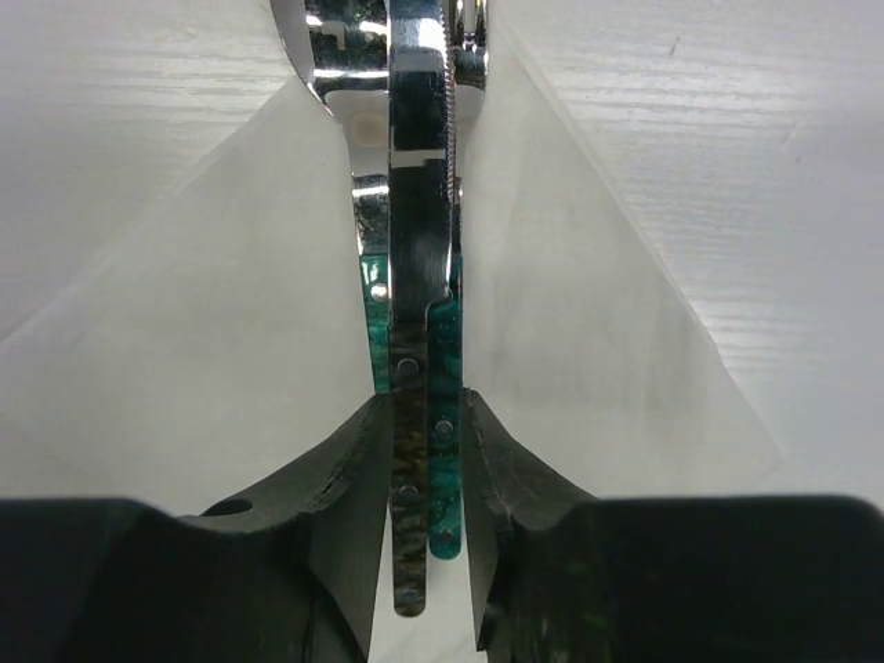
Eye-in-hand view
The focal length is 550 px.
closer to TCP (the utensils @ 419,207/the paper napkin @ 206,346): the utensils
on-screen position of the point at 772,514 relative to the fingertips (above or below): below
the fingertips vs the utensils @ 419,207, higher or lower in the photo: lower
